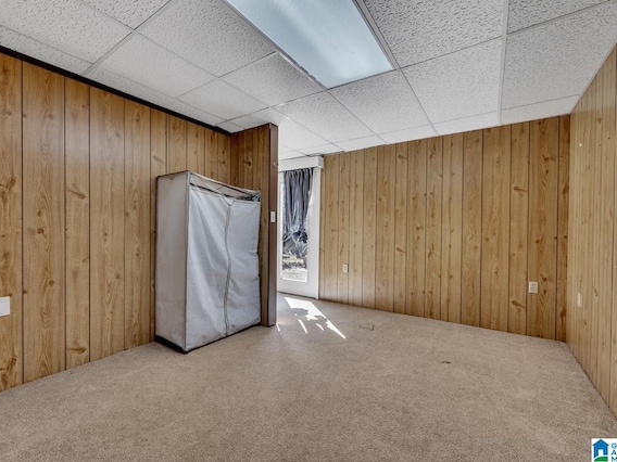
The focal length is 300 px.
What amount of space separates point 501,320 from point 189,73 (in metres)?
3.77

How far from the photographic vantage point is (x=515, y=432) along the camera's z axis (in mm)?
1574

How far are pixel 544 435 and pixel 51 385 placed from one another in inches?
117

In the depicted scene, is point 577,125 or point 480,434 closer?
point 480,434

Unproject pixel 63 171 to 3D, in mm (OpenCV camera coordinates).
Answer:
(-1810, -438, 2163)

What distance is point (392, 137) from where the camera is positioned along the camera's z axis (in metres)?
3.58

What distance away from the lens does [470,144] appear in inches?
133

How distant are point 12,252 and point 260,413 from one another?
6.31 ft

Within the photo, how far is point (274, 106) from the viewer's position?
8.96 ft

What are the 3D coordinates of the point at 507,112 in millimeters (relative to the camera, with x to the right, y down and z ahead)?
(1881, -1124, 2812)

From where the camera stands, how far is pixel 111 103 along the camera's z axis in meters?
2.43

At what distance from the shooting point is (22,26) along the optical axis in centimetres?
168

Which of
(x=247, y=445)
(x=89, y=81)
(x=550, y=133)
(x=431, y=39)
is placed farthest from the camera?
(x=550, y=133)

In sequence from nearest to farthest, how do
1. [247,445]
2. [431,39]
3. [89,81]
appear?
[247,445] < [431,39] < [89,81]

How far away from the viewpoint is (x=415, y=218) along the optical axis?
12.2 ft

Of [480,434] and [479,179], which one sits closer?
[480,434]

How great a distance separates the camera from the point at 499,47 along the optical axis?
1.84 m

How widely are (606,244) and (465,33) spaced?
5.16ft

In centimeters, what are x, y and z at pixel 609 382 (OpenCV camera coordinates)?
(180, 90, 178)

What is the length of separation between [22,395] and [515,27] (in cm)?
367

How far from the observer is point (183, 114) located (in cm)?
295

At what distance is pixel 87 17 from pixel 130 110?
1.02 m

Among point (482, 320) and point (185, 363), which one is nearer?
point (185, 363)
